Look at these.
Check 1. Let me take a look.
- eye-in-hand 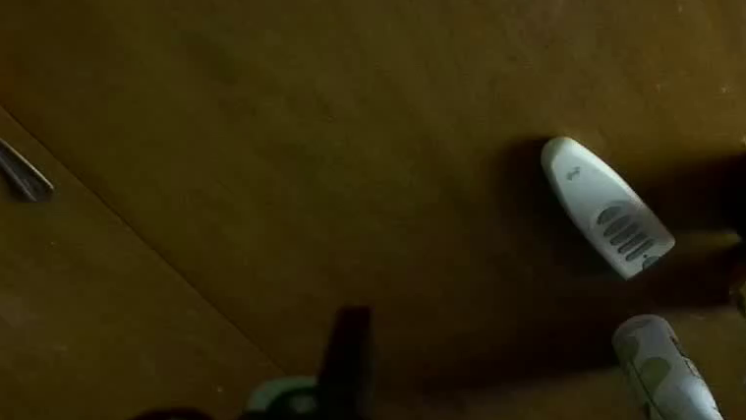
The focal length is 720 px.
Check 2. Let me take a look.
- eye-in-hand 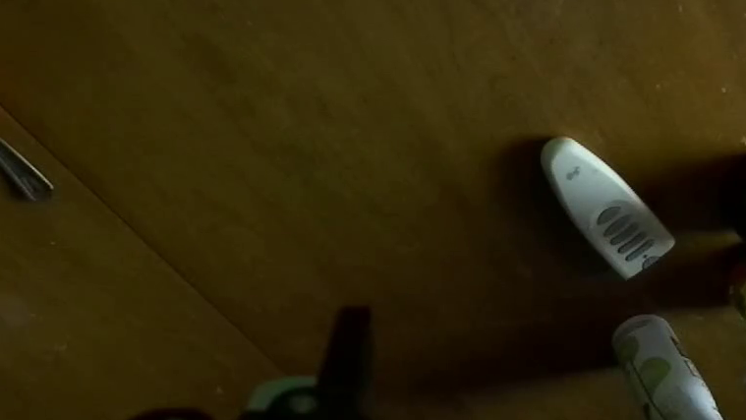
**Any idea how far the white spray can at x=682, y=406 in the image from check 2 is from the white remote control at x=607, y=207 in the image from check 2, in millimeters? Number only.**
155

